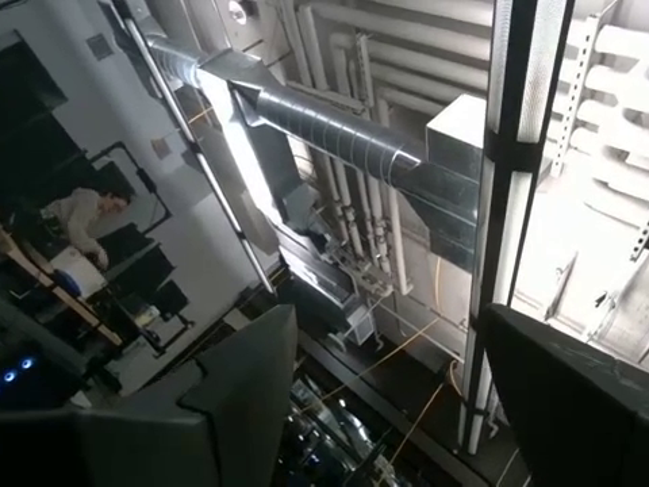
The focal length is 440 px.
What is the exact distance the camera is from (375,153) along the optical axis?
2.53 metres

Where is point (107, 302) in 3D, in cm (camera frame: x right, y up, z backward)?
(-173.8, -47.5, -364.5)

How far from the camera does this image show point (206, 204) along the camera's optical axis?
4.41 meters

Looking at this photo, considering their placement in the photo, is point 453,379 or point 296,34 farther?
point 453,379

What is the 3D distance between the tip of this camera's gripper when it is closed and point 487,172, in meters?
1.62

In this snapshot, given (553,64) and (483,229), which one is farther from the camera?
(483,229)

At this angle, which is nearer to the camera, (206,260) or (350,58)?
(350,58)

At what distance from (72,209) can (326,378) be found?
3.10 meters

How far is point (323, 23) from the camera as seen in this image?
2801mm

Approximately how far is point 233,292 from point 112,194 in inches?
63.02

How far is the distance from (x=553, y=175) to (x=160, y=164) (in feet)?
10.83

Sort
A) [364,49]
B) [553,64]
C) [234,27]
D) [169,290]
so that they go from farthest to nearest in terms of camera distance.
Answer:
[169,290] > [234,27] > [364,49] > [553,64]

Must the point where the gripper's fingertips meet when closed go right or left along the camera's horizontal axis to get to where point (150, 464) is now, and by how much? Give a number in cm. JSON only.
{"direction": "left", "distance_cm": 3.6}

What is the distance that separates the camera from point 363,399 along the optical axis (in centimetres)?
486.8

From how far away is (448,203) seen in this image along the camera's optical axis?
2.30 metres

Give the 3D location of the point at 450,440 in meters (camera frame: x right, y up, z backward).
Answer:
(1.339, -2.080, -4.501)

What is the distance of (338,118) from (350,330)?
9.160ft

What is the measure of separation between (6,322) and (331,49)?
114.61 inches

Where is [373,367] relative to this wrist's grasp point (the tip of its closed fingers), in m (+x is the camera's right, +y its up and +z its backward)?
(0.565, -1.425, -4.965)

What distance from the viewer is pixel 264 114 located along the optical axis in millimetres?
3167

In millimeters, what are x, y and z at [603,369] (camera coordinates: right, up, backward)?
(45, -21, -67)

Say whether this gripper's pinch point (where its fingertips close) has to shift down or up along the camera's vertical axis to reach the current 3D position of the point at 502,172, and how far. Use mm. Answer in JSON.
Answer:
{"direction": "up", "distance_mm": 275}

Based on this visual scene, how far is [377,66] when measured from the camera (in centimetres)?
265.7

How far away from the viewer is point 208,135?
399.5cm

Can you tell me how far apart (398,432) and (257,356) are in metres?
5.03

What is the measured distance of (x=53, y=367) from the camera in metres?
3.44

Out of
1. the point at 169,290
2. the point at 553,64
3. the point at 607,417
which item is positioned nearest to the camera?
the point at 607,417
